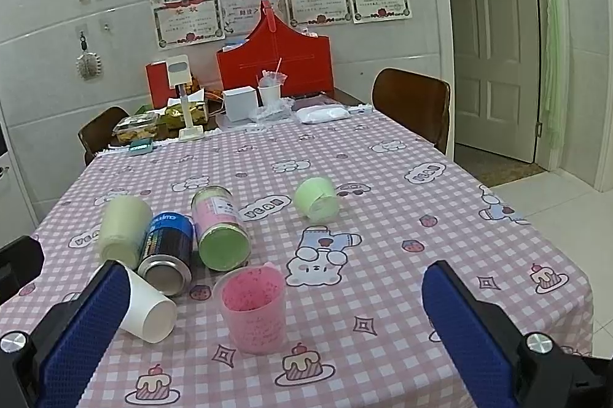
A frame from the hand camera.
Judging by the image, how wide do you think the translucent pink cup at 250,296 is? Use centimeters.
roughly 5.7 cm
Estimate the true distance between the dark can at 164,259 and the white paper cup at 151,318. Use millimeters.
roughly 81 mm
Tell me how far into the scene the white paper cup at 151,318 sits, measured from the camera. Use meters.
roughly 0.345 m
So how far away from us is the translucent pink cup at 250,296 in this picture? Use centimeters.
roughly 35.2 cm
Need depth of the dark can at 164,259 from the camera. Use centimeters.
roughly 41.3 cm
